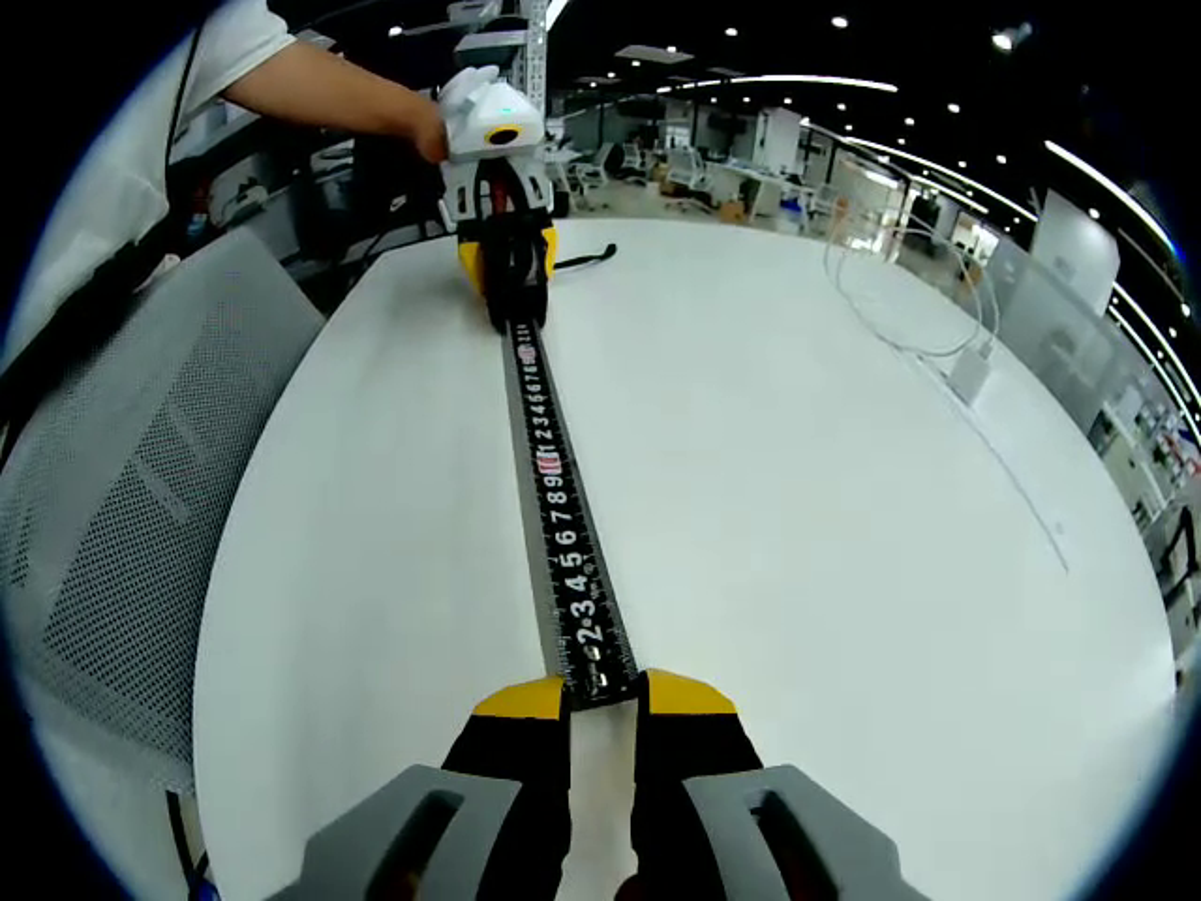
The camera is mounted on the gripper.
The tape measure at pixel (x=593, y=656) width (centimetres)? -> My estimate is 2.7 centimetres.
